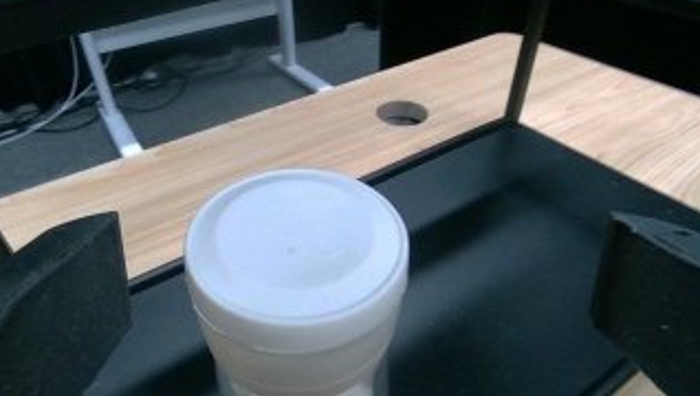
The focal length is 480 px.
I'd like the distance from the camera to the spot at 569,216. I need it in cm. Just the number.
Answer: 34
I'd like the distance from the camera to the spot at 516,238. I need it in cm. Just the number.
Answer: 32
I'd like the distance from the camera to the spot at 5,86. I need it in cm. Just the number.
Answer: 160
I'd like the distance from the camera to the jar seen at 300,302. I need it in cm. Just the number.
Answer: 10
